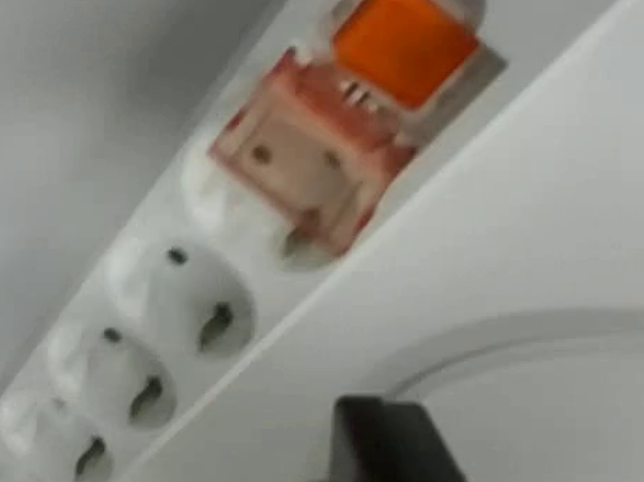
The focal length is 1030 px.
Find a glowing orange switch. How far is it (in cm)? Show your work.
Position in the image: (402, 45)
Edge pixels: (358, 7), (446, 81)
Apparent size = √((446 − 358)² + (81 − 7)²) = 115 px
Actual size ≈ 2.1 cm
Distance from the camera = focal length × actual size / apparent size = 1030 × 2.1 / 115 = 18.8 cm
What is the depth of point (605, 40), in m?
0.212
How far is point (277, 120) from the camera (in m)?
0.220
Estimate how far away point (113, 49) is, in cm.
26.4
